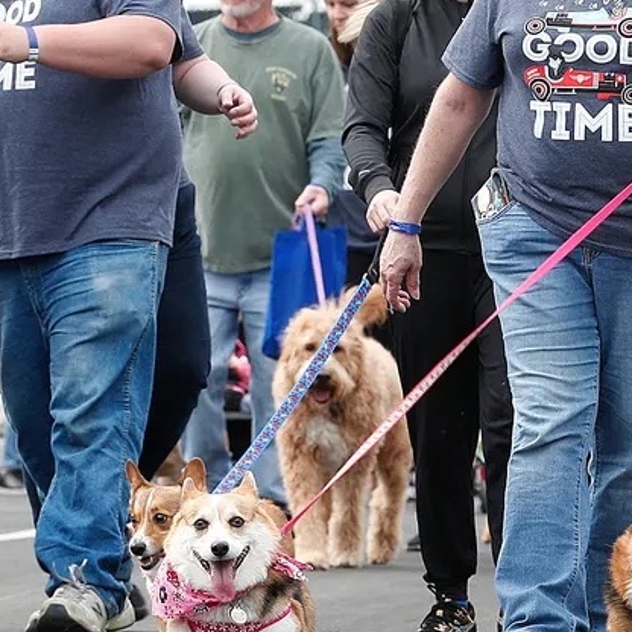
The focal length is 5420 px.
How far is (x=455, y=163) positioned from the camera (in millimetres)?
13414

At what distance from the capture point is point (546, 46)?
492 inches

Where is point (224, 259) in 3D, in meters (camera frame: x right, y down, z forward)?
(-0.38, -0.24, 22.54)

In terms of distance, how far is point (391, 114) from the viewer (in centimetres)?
1566

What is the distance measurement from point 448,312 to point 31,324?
1279 millimetres

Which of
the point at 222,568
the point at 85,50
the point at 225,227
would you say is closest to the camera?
the point at 222,568

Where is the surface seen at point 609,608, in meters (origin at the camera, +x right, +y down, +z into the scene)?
(0.66, 0.65, 12.08)

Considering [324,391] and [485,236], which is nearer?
[485,236]

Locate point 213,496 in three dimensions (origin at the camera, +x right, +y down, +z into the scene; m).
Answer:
(-0.23, 0.40, 12.07)

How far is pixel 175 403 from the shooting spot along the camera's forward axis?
659 inches

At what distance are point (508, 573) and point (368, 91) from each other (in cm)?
302

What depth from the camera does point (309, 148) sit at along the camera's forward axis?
895 inches

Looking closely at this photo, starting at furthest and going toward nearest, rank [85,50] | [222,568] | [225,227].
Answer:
1. [225,227]
2. [85,50]
3. [222,568]

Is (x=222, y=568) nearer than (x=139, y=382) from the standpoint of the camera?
Yes

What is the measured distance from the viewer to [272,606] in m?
11.8

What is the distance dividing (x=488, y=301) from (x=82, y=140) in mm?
1240

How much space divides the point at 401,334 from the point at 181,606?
3808 millimetres

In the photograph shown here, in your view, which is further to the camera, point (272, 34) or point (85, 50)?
point (272, 34)

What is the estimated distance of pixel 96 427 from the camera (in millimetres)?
15313

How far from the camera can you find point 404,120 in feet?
51.4

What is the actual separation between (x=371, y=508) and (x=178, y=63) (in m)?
6.81

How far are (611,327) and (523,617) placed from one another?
719 millimetres

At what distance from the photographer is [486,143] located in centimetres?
1511
